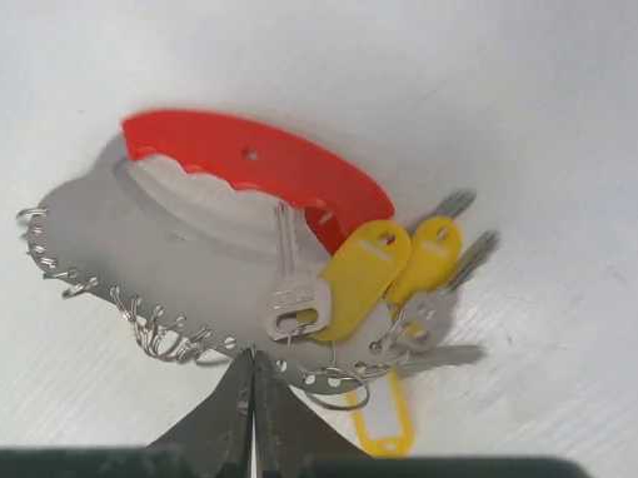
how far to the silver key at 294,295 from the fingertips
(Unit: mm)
24 mm.
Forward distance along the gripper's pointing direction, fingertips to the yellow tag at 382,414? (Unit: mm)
14 mm.
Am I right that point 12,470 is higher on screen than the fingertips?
No.
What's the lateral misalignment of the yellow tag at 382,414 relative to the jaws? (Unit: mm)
Right by 54 mm.
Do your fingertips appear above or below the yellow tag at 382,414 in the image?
Above.
